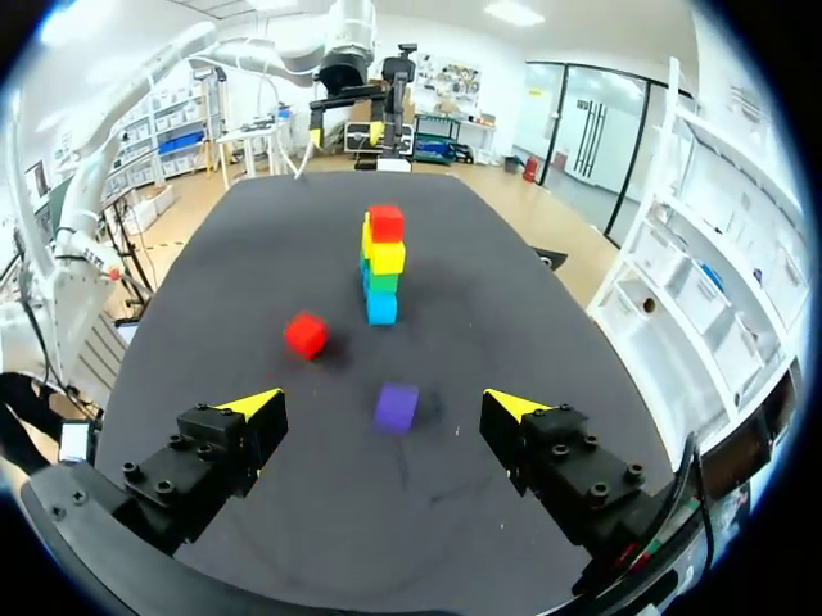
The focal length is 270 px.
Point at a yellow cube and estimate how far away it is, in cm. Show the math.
Location: (387, 256)
Endpoints: (370, 259), (405, 257)
Span in pixels = sqrt((405 - 370)^2 + (259 - 257)^2) = 35 px
True span ≈ 3.5 cm
Depth = focal length * true span / span in pixels = 270 * 3.5 / 35 = 27.0 cm
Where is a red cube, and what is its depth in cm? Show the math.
Location: (306, 333)
Endpoints: (292, 320), (320, 348)
Span in pixels = sqrt((320 - 292)^2 + (348 - 320)^2) = 40 px
True span ≈ 4.0 cm
Depth = focal length * true span / span in pixels = 270 * 4.0 / 40 = 27.0 cm
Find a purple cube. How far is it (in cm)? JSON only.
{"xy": [398, 398], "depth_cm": 21.0}
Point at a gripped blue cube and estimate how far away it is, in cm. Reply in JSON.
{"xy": [380, 304], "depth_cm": 29.6}
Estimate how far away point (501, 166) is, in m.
4.294
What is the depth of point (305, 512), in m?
0.152
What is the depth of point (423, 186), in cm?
67.0
